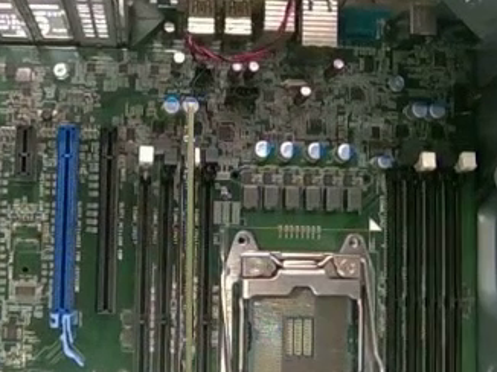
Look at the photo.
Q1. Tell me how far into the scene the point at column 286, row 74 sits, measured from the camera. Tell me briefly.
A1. 31.4 cm, roughly.

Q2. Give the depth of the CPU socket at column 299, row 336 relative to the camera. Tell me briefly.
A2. That's 29.9 cm.

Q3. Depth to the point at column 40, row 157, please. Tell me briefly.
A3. Depth: 28.7 cm.

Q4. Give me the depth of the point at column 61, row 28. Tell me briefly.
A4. I'd estimate 27.2 cm.

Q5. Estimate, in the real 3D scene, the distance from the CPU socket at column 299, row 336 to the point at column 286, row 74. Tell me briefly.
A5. It comes to 13.2 cm.

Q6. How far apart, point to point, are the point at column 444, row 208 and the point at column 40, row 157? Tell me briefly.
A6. Around 20.5 cm, point to point.

